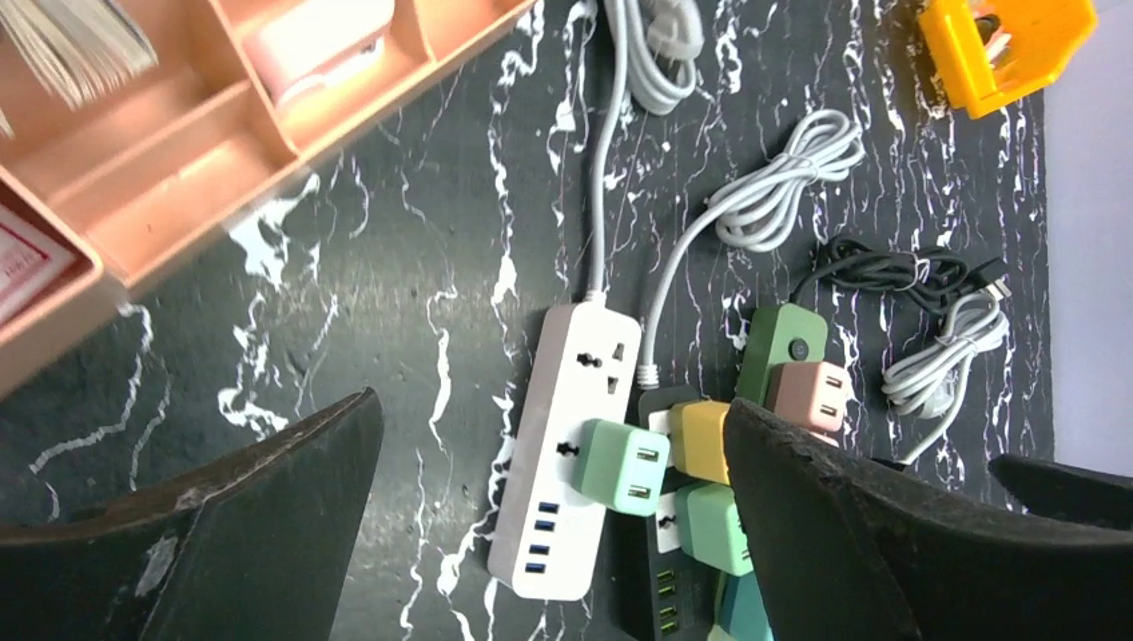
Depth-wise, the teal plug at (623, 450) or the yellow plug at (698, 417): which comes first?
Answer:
The teal plug
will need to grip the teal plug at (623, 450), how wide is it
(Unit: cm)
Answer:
Roughly 4.6cm
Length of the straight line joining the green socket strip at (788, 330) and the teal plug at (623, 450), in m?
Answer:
Roughly 0.192m
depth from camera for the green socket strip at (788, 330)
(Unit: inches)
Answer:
Roughly 15.9in
